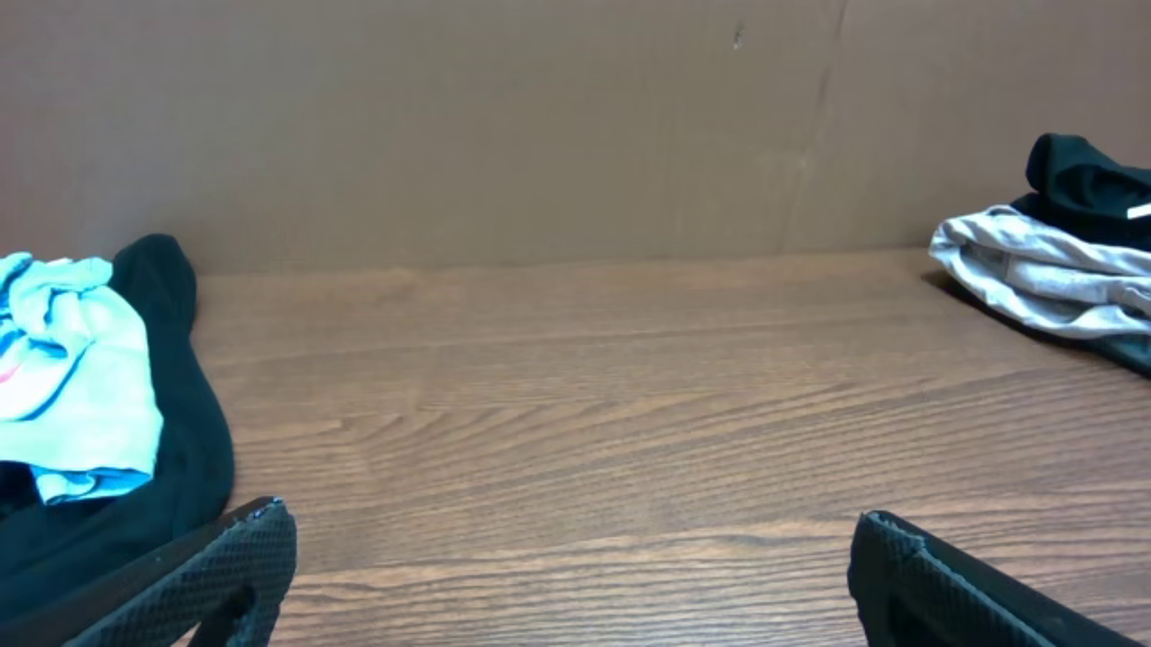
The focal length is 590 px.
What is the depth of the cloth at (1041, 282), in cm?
50.1
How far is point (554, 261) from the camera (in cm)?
62.6
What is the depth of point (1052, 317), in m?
0.498
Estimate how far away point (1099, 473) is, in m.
0.359
